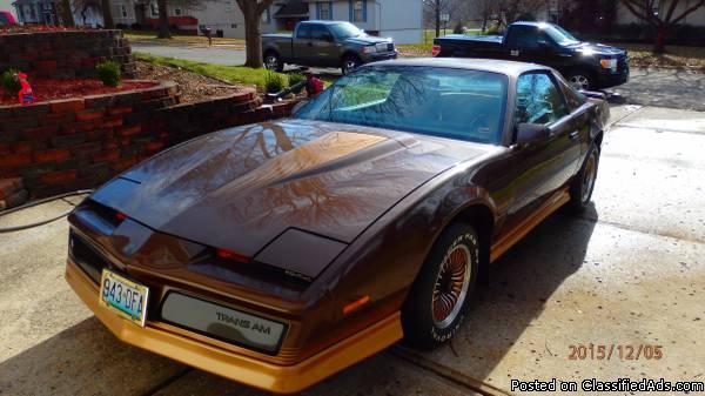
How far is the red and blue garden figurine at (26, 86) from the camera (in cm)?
500.4
